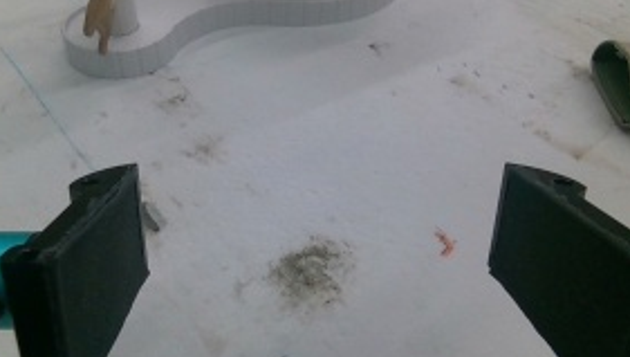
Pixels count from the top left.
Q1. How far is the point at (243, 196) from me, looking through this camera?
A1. 200 mm

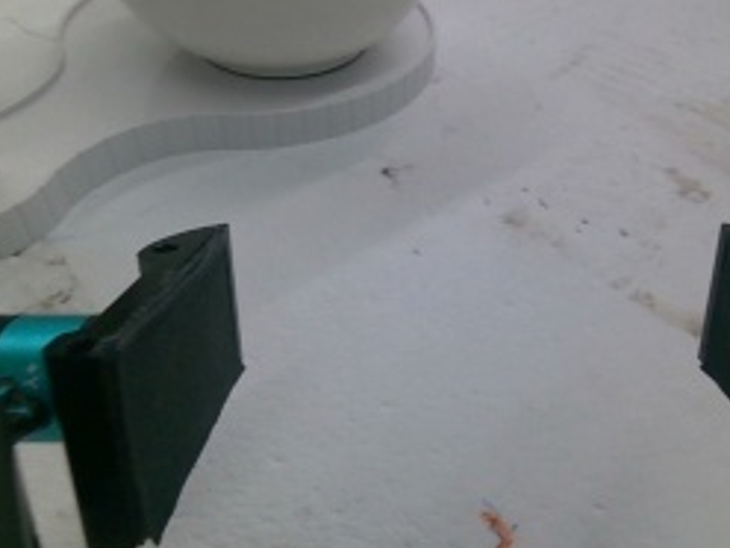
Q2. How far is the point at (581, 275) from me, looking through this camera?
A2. 207 mm

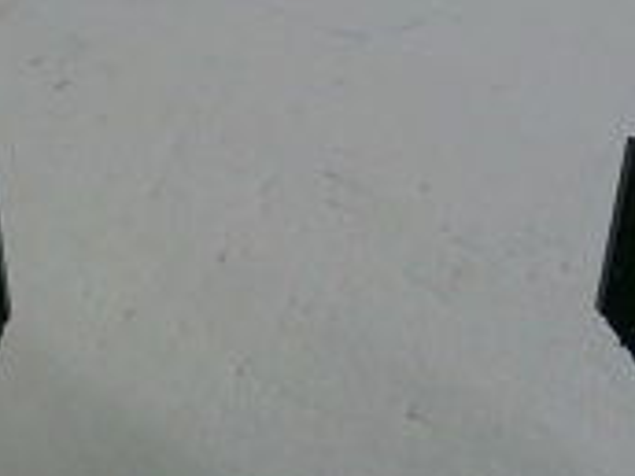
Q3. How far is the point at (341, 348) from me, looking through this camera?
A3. 183 mm

